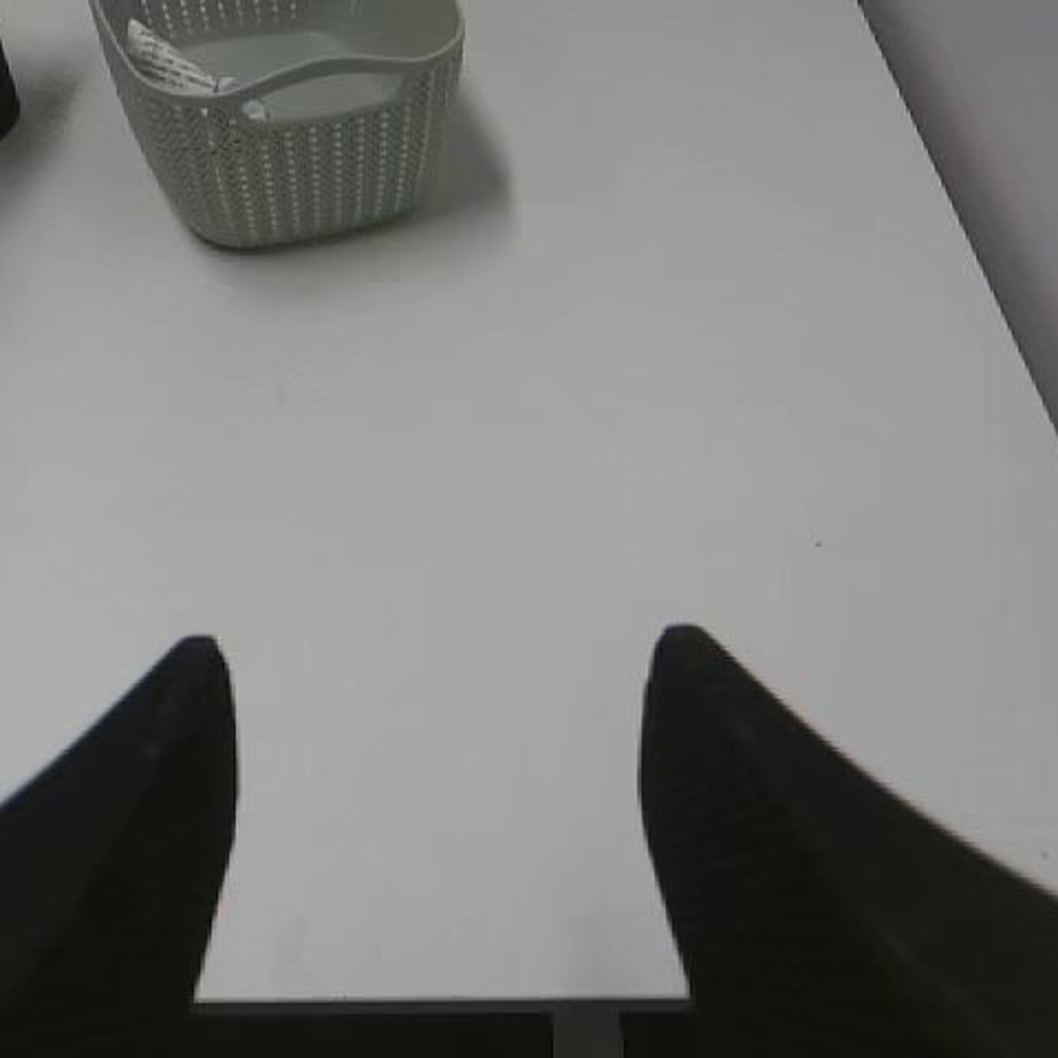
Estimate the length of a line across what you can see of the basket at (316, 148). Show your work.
Physical span ≈ 13.3 cm
Edges: (131, 123), (444, 123)
Apparent span = 444 − 131 = 313 px
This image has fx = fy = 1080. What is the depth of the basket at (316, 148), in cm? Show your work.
Depth = focal length × physical span ÷ apparent span = 1080 × 13.3 ÷ 313 = 45.9 cm
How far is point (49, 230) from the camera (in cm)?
50.3
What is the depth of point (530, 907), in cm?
32.4
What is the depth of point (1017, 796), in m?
0.349
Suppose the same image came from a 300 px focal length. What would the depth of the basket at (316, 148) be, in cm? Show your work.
Depth = focal length × physical span ÷ apparent span = 300 × 13.3 ÷ 313 = 12.7 cm
